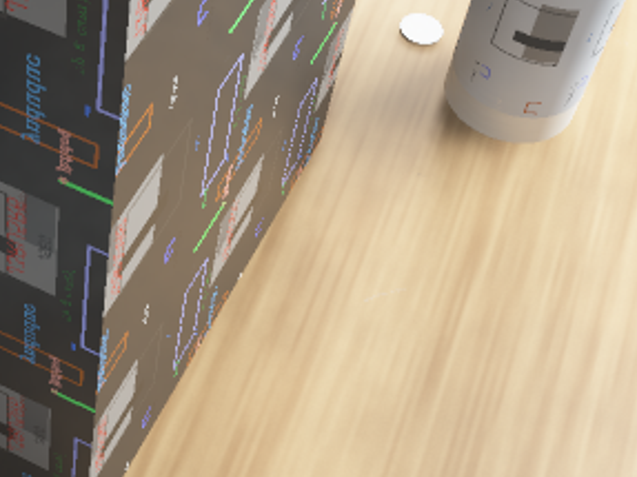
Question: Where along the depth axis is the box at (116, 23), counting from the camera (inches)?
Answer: 11.3 in

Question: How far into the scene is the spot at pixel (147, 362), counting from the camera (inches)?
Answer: 17.4 in

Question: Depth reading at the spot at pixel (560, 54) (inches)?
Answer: 22.3 in

